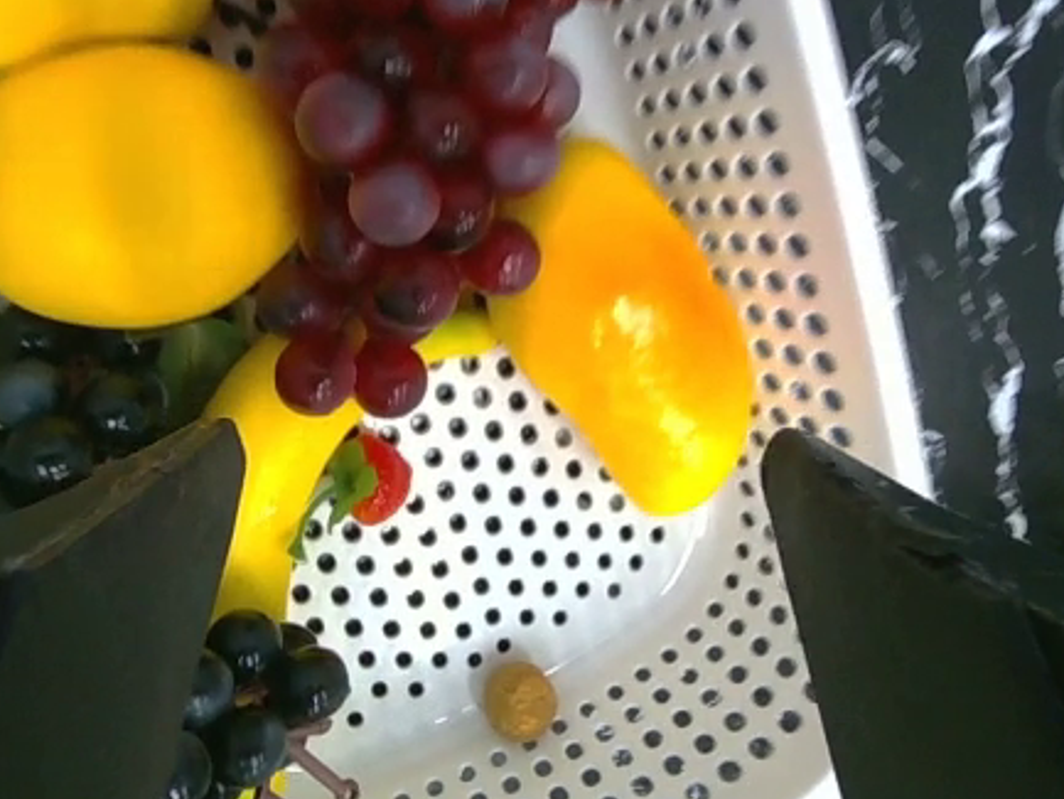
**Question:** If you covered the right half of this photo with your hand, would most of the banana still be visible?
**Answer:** yes

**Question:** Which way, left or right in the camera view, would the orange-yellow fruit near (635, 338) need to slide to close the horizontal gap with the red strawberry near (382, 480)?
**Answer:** left

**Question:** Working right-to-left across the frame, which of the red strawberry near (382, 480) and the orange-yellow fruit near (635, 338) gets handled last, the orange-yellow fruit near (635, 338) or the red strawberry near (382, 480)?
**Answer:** the red strawberry

